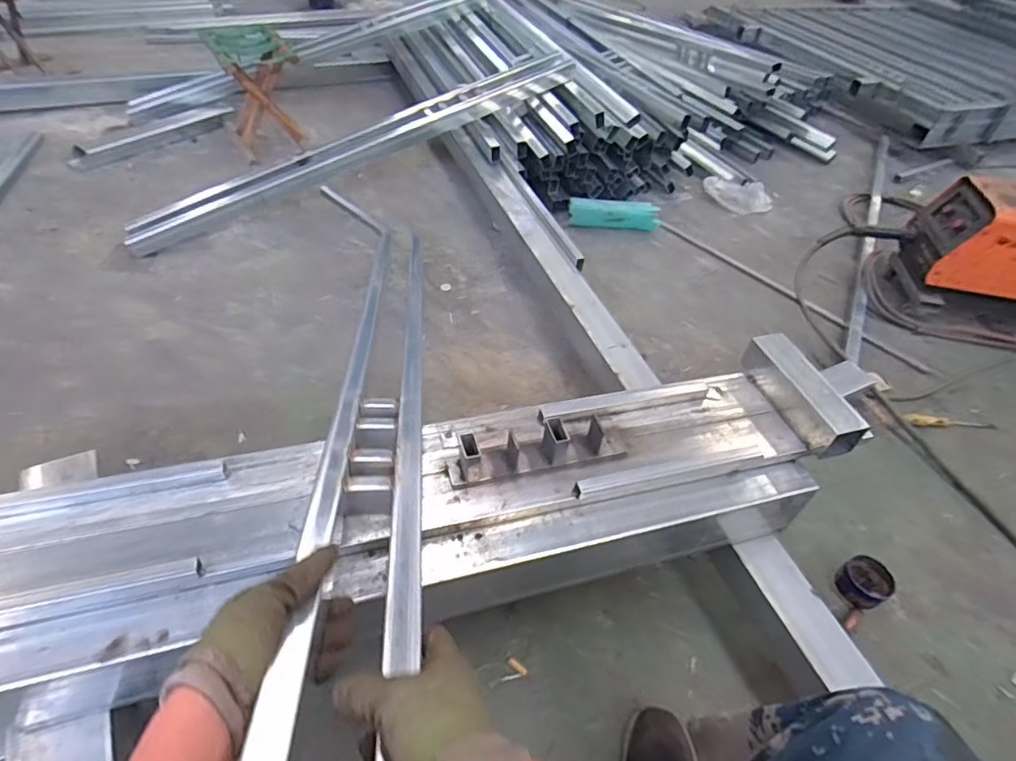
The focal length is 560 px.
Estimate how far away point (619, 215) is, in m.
1.678
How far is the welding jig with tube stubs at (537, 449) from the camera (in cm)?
75.8
